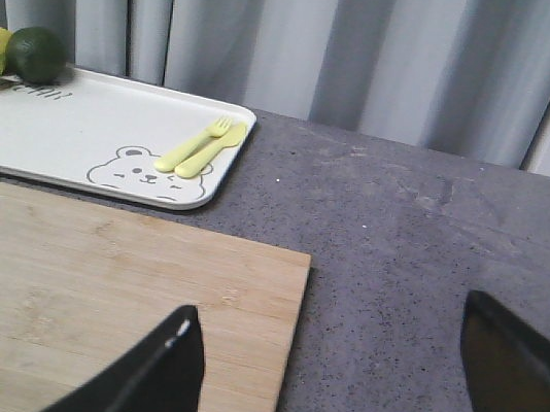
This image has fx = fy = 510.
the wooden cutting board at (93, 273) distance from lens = 37.3 centimeters
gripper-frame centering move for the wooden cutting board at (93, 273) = left 17.5 centimeters; down 11.2 centimeters
